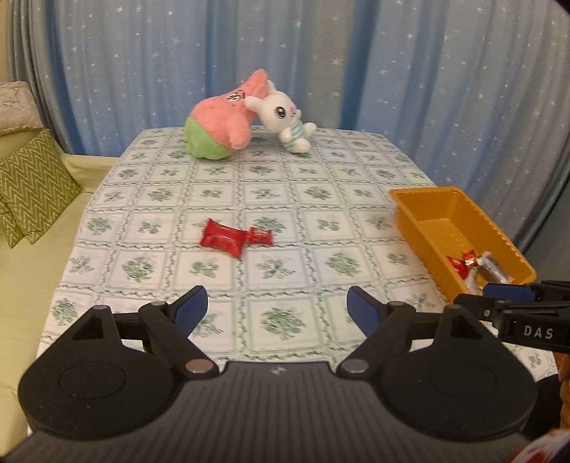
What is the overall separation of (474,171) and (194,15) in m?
1.215

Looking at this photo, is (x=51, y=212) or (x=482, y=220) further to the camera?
(x=51, y=212)

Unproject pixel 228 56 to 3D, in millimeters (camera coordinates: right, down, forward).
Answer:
(-174, -594, 786)

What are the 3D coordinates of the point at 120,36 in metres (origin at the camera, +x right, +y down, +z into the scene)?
(-0.599, -0.721, 0.689)

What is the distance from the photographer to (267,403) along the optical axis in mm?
48

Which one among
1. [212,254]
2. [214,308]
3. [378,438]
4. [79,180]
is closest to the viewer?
[378,438]

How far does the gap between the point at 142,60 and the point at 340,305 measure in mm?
1018

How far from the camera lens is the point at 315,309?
0.329 metres

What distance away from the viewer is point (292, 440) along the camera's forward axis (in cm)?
3.8

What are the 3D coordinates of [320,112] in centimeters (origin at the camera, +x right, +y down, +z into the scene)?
(13.8, -36.6, 79.8)

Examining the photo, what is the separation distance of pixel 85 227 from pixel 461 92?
1164 mm

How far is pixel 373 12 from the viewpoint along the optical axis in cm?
61.9

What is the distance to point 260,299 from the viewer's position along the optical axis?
33.6 cm

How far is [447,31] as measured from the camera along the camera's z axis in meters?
0.583

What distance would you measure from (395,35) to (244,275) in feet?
2.791

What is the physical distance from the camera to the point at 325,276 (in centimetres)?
37.2

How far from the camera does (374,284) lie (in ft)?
1.200

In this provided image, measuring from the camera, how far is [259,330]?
0.302 meters

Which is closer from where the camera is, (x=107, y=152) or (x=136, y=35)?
(x=136, y=35)

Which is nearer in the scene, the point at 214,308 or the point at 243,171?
the point at 214,308

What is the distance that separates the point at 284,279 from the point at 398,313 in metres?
0.281

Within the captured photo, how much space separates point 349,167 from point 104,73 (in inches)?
40.95

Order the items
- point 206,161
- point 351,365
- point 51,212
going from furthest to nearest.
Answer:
1. point 51,212
2. point 206,161
3. point 351,365
